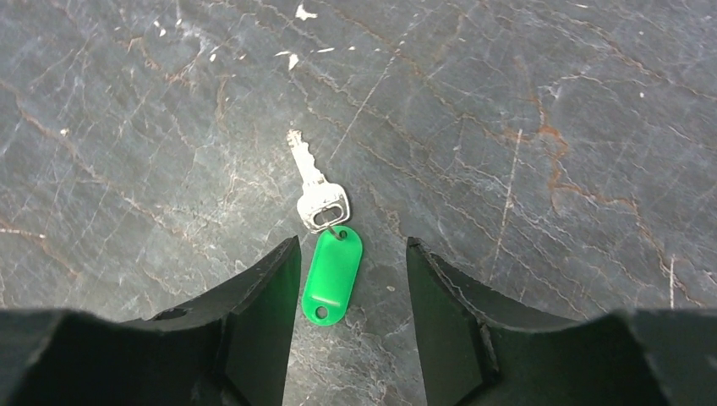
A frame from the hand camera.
Q1. Would the small bright-green plastic-tagged key near (336, 254) go between two walls 5 cm apart? Yes or no?
A1. yes

Q2. Sanity check: how long is the small bright-green plastic-tagged key near (336, 254) really? (Unit: centimetres)
A2. approximately 4.8 cm

Q3. the depth at the silver key near (325, 196)? (Unit: centimetres)
A3. approximately 17.8 cm

